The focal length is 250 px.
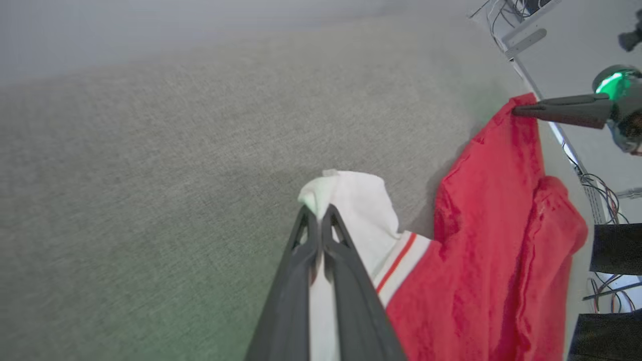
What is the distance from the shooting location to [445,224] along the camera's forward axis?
221mm

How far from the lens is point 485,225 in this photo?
0.771 ft

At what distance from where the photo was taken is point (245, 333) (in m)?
0.147

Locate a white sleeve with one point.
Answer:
[361, 210]

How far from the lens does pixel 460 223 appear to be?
0.715 ft

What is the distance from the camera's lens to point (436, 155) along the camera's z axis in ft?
0.870

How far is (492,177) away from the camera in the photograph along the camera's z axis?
0.271m

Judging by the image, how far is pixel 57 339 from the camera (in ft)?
0.380
